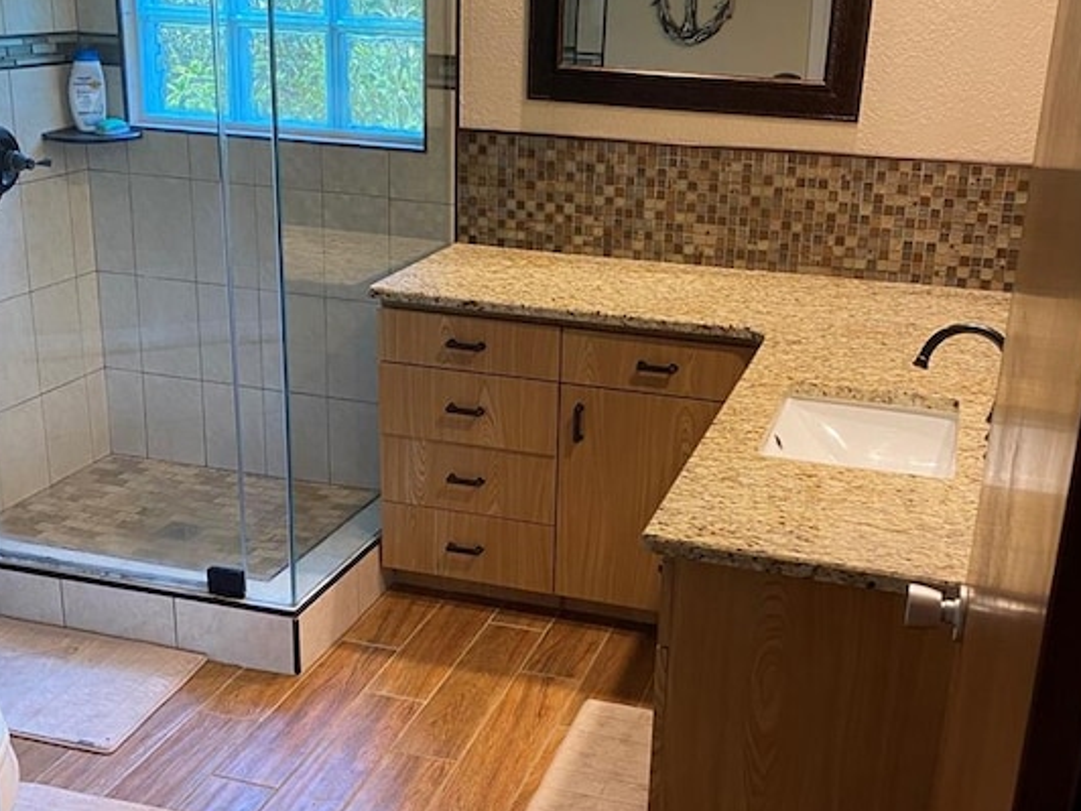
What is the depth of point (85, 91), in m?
3.586
